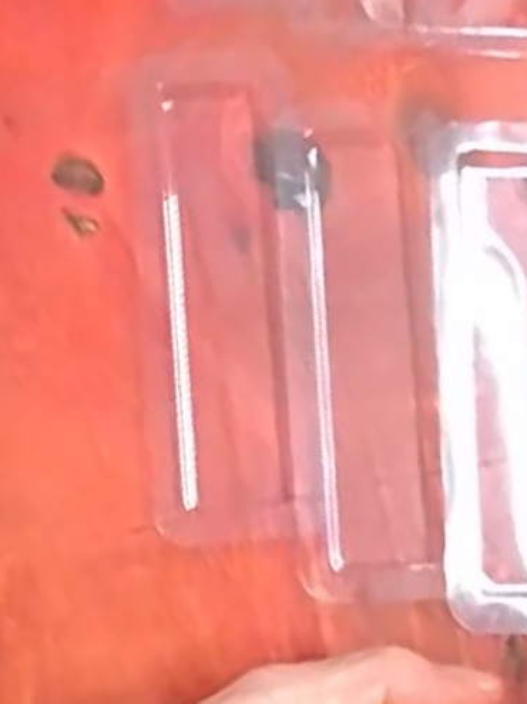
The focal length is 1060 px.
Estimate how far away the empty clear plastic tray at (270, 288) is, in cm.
29.5
